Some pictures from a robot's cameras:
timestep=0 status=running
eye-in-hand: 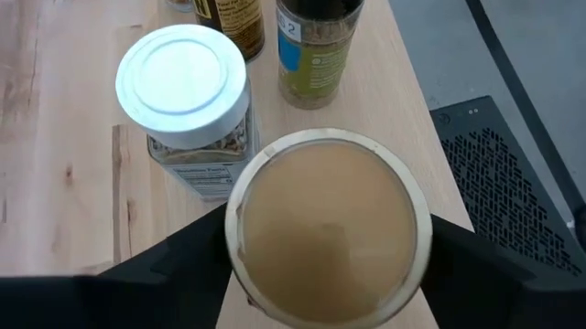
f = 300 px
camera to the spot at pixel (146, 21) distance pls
Around 16.7 inches.
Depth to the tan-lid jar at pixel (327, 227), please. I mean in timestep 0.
Around 3.4 inches.
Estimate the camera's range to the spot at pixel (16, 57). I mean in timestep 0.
Around 15.8 inches.
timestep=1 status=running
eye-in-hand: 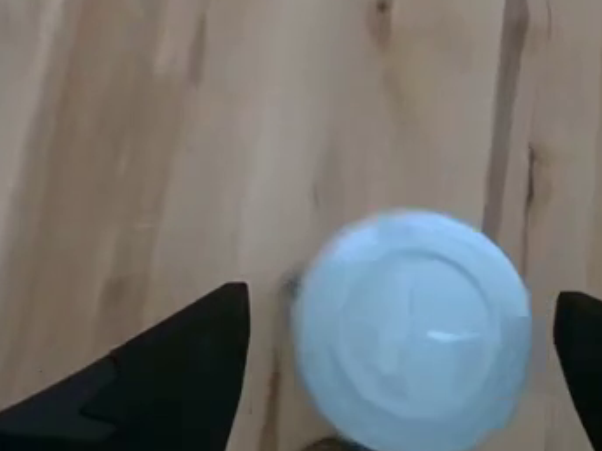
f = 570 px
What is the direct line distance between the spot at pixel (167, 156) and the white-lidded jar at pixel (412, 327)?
Around 5.6 inches.
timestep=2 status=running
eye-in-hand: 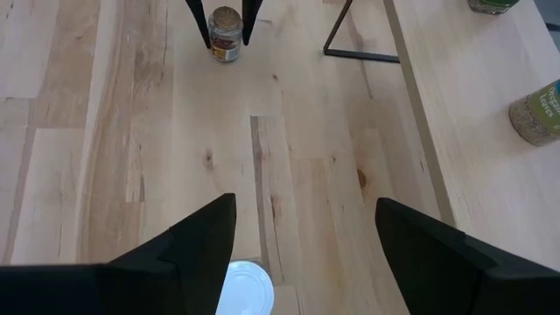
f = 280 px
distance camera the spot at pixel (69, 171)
Around 11.1 inches.
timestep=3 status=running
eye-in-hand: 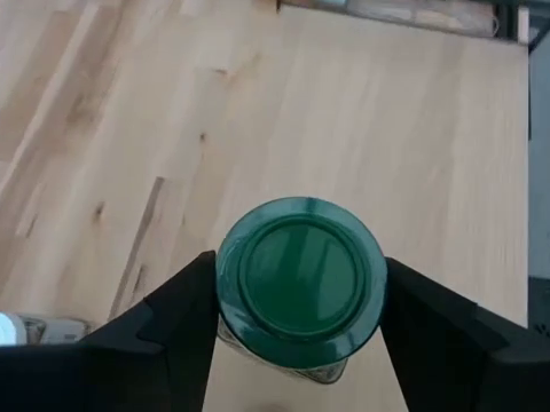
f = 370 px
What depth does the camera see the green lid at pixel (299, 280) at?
Around 3.7 inches.
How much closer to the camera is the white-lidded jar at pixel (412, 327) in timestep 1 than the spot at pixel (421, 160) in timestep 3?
6.2 inches.
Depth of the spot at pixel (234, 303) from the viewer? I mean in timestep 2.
Around 7.2 inches.
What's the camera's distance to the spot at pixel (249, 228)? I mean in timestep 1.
Around 8.4 inches.
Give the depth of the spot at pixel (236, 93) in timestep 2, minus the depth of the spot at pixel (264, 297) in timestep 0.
10.9 inches.
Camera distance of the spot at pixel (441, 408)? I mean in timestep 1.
Around 3.9 inches.
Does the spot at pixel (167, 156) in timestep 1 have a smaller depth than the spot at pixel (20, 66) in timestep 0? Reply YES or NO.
YES.
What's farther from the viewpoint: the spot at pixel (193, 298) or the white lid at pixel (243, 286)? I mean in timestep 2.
The white lid at pixel (243, 286).
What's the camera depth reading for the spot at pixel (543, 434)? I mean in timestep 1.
Around 8.0 inches.
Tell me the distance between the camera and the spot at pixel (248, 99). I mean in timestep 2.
Around 14.1 inches.
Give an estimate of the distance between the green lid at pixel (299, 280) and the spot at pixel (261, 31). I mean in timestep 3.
Around 18.2 inches.
